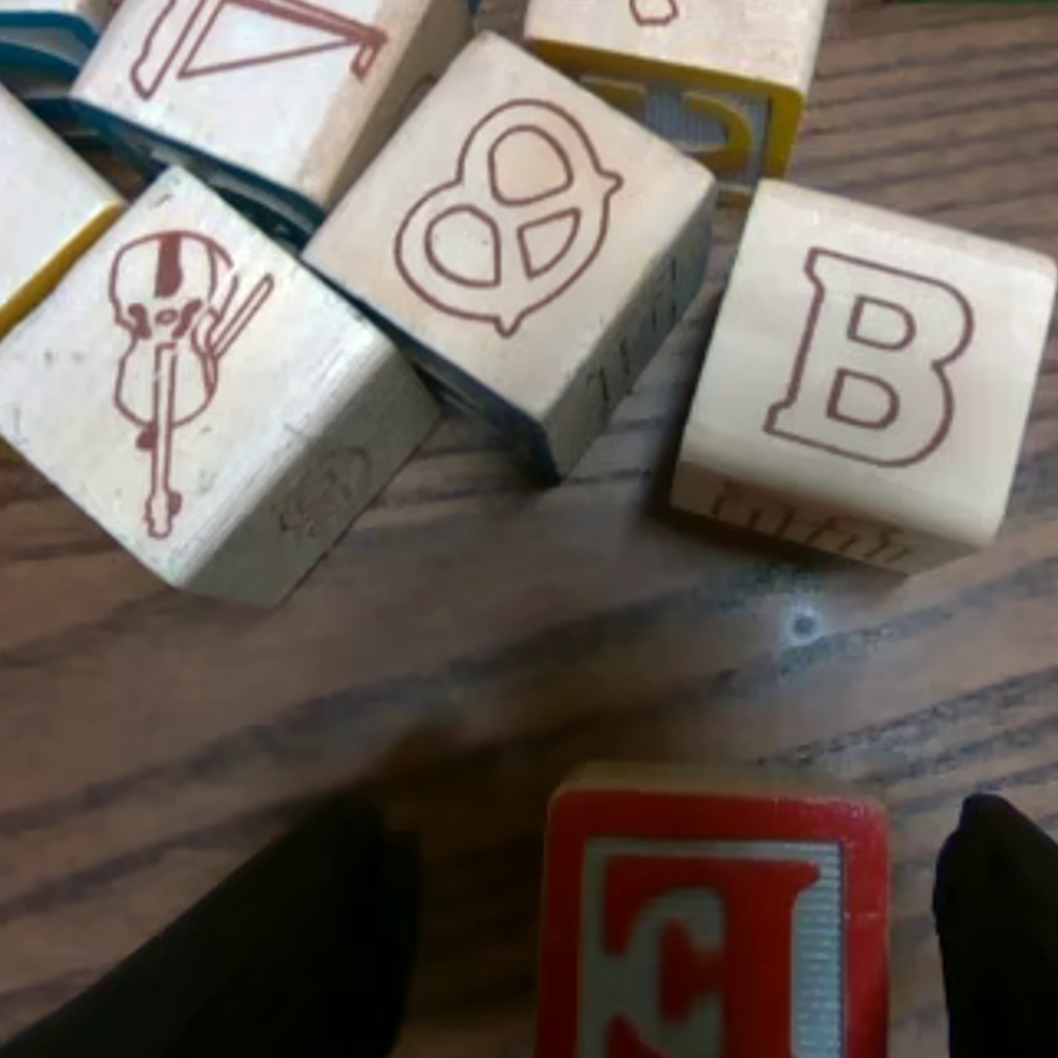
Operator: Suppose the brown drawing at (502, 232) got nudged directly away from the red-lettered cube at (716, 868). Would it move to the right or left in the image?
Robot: left
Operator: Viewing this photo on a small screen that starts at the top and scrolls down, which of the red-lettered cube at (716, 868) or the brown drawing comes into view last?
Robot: the red-lettered cube
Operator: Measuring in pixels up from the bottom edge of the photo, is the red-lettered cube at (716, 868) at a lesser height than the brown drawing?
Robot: yes
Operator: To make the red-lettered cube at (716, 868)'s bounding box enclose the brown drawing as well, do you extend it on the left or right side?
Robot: left
